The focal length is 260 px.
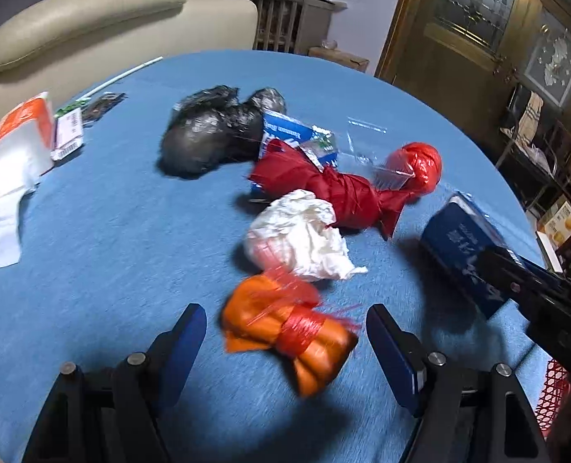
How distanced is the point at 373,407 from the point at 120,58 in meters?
0.698

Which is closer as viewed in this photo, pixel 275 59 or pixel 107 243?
pixel 107 243

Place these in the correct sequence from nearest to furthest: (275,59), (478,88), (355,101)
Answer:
1. (355,101)
2. (275,59)
3. (478,88)

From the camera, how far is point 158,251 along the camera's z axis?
15.7 cm

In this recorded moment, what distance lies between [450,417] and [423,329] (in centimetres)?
12.1

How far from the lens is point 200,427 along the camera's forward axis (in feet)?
0.317

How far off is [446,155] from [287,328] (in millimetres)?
374

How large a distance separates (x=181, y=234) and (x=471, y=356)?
235mm

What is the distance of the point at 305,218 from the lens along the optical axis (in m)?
0.144

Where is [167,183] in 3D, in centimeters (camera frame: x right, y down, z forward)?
(-10.0, -4.2, 19.9)

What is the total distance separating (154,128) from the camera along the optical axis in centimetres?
25.3

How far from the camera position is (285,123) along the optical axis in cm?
21.8

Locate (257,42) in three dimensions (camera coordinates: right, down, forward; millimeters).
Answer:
(-224, -1565, 1676)

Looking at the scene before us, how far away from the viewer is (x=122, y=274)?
142 mm

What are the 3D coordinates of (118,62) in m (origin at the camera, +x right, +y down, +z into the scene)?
(-0.368, -0.382, 0.381)

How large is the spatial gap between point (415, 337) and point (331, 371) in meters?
0.048

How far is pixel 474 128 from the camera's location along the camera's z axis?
187.1 centimetres

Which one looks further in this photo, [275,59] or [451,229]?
[275,59]

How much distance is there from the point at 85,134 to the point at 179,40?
1.501 feet

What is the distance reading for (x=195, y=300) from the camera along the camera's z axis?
14.2cm

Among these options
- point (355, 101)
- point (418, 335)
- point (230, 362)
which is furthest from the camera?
point (355, 101)

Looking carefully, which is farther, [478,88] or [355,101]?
[478,88]

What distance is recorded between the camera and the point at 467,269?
0.146 m
